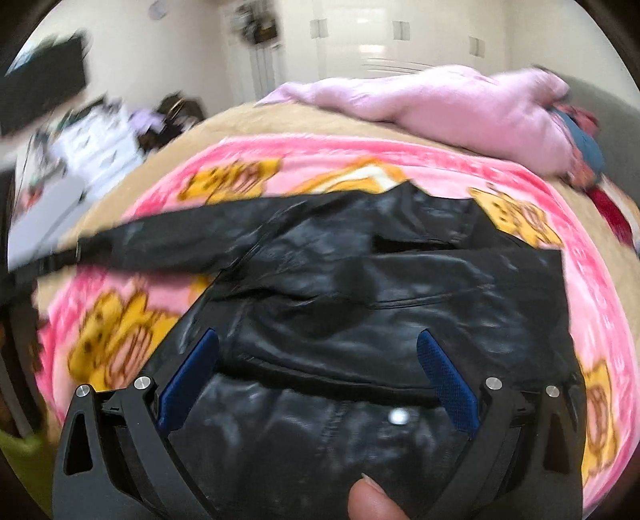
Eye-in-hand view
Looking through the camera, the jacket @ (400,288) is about 237 mm away.
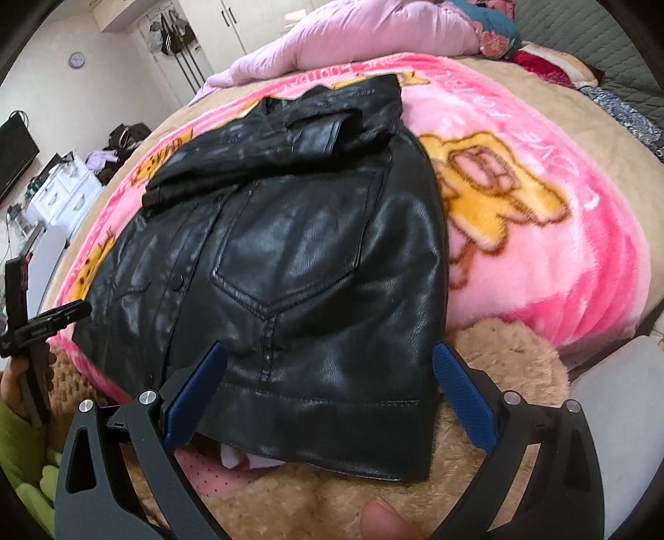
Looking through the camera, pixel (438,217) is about 152 mm away.
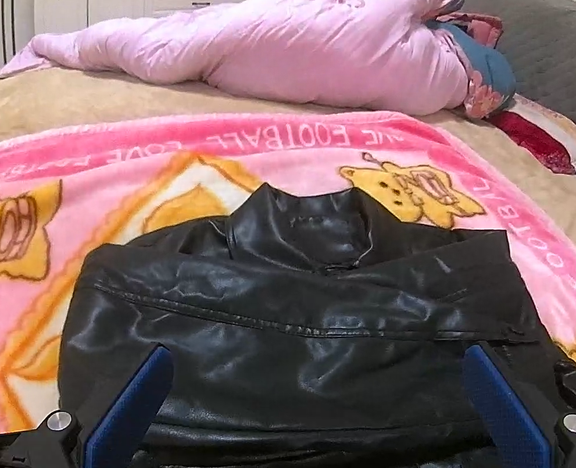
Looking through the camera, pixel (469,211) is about 488 mm away.
